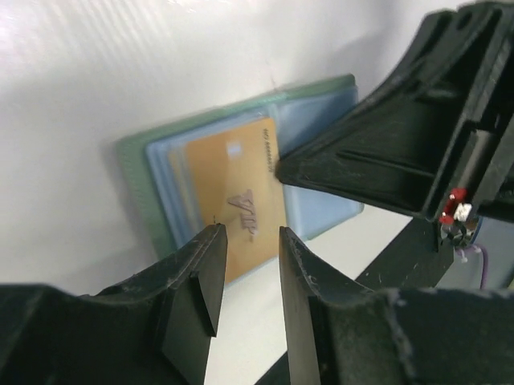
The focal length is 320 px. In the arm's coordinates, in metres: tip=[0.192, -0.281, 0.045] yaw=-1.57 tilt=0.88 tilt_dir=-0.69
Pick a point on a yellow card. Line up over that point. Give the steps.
Yellow card: at (239, 196)
Spot straight below the gripper: (222, 215)
Error right in the picture ≈ 0.011 m
Error up in the picture ≈ 0.009 m
Picture right, in the arm's axes = (cos(yaw), sin(yaw)) = (cos(-1.57), sin(-1.57)) = (0.001, -1.000)
Picture up, in the arm's axes = (-sin(yaw), cos(yaw)) = (1.000, 0.001)
Move = error right * picture right + error up * picture up = 0.011 * (0.001, -1.000) + 0.009 * (1.000, 0.001) = (0.009, -0.011) m
Target = tip + move = (0.192, -0.281) + (0.009, -0.011) = (0.201, -0.292) m
Distance to move = sqrt(0.009^2 + (-0.011)^2) = 0.014 m
Lined up already (within 0.02 m)? 0.014 < 0.02, so yes
